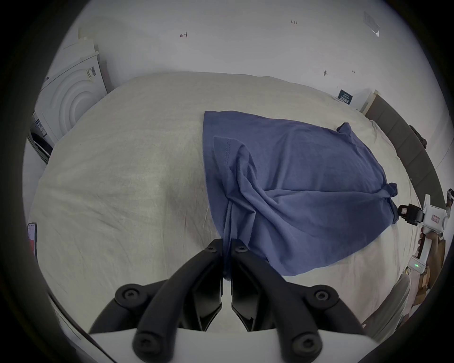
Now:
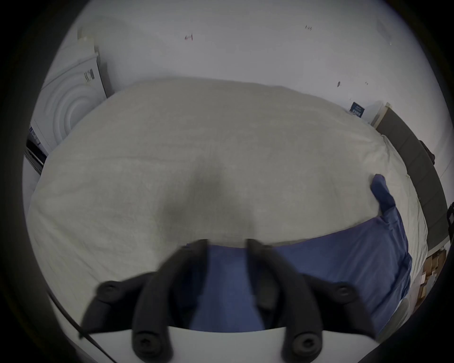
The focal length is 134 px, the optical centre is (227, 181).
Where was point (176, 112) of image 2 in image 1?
[176, 98]
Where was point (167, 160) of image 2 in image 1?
[171, 129]
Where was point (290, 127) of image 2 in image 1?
[270, 107]
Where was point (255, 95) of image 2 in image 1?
[242, 84]
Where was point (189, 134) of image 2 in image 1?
[187, 112]
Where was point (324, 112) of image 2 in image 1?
[307, 97]
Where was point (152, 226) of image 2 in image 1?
[159, 169]
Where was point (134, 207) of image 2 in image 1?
[145, 159]
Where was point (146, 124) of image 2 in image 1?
[151, 108]
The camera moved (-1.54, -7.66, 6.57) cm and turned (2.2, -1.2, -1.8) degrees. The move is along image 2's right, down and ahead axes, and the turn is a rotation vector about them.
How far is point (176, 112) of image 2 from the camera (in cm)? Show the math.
In image 1: (176, 98)
Lens distortion: too large to triangulate
Depth by eye ≈ 31.1 cm
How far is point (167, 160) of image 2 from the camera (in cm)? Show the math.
In image 1: (171, 129)
Lens distortion: too large to triangulate
Depth by eye ≈ 21.4 cm
